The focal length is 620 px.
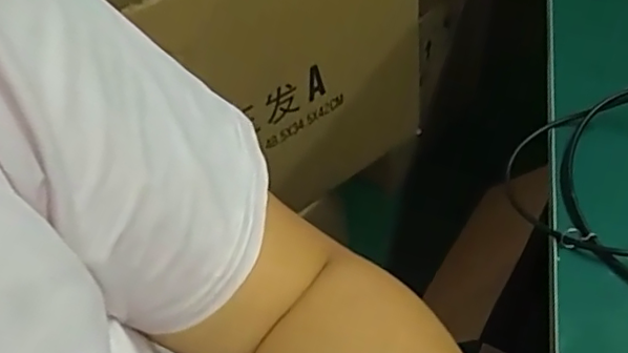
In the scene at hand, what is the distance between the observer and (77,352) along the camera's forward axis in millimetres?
191

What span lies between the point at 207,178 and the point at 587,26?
165.6cm

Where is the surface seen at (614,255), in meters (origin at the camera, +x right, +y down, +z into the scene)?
(0.205, 0.054, 0.389)

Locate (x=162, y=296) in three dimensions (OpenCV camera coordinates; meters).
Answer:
(-0.055, 0.046, 0.247)

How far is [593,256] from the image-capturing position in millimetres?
397

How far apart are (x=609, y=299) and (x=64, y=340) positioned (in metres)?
0.324

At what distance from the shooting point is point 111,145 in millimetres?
219

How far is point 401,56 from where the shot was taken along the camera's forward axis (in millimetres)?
887

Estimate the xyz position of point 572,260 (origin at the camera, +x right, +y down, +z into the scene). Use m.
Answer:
(0.180, 0.058, 0.402)

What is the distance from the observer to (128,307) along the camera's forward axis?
0.797ft

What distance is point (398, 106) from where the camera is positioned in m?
0.930

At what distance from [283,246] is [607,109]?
0.327 meters

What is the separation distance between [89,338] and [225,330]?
0.103 meters

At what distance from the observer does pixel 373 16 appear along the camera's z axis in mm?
817

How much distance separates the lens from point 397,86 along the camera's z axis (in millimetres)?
909

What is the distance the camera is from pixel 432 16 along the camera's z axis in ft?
4.491
